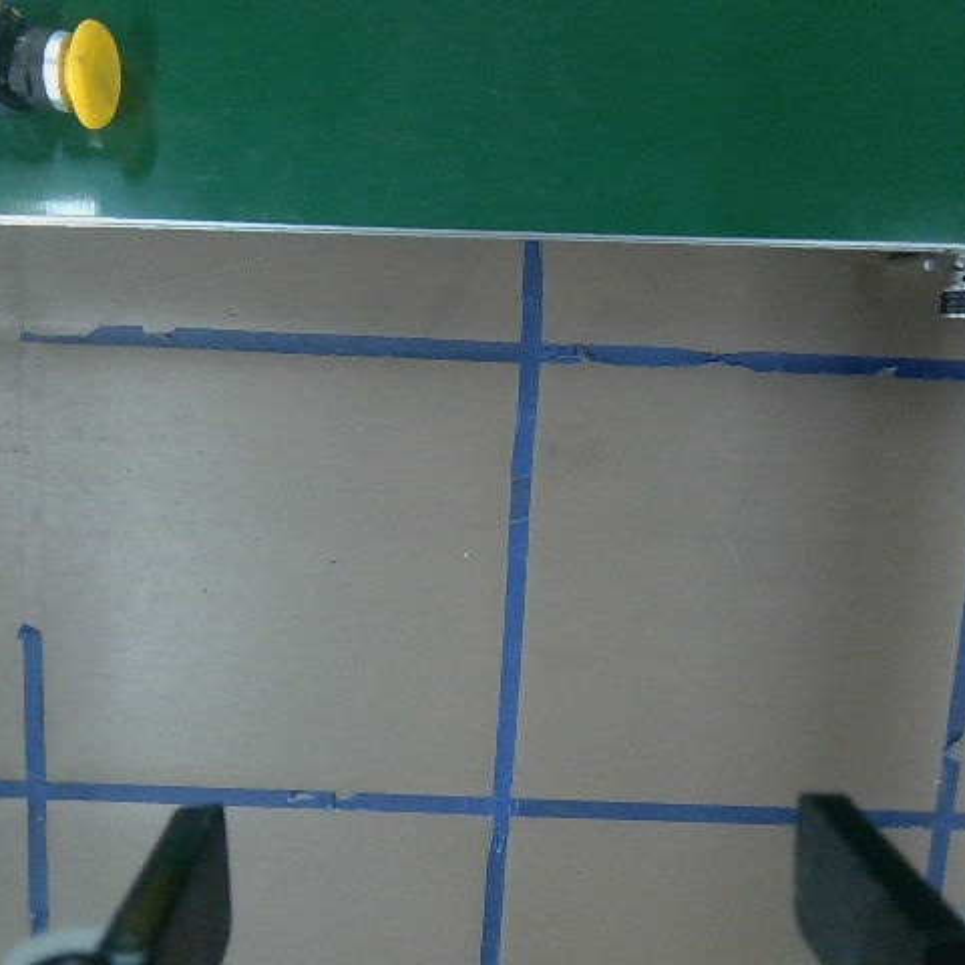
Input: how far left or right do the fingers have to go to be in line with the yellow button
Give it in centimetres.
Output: left by 14.6 cm
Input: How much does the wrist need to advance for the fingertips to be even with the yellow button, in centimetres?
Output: ~22.3 cm
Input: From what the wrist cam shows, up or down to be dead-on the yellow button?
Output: up
